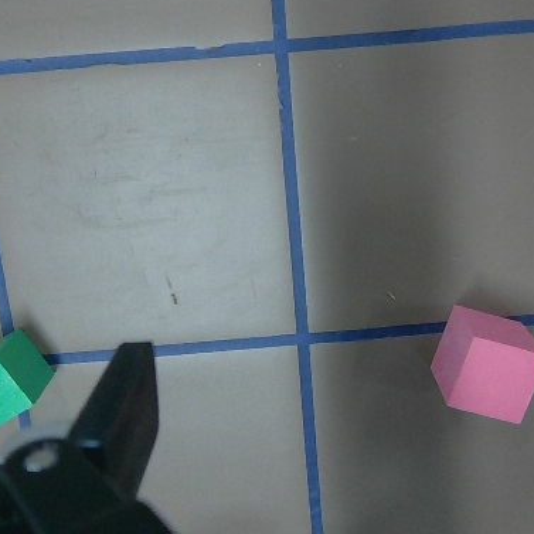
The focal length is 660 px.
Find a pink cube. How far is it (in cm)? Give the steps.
Location: (487, 364)
Edge pixels: (473, 411), (504, 318)
Span in the image = sqrt((504 - 473)^2 + (411 - 318)^2) = 98 px
True span ≈ 7.8 cm
Distance from the camera = focal length * true span / span in the image = 660 * 7.8 / 98 = 52.5 cm
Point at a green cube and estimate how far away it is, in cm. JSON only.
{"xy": [6, 377], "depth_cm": 49.4}
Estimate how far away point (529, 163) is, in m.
0.518
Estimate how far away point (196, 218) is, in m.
0.520
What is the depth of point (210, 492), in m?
0.575
